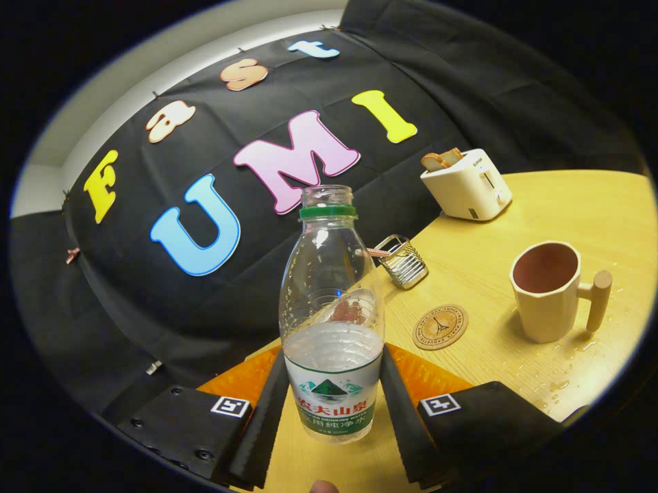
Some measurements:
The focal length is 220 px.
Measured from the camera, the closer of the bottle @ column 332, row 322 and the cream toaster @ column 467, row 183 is the bottle.
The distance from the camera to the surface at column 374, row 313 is 10.9 cm.
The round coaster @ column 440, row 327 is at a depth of 28.3 cm.
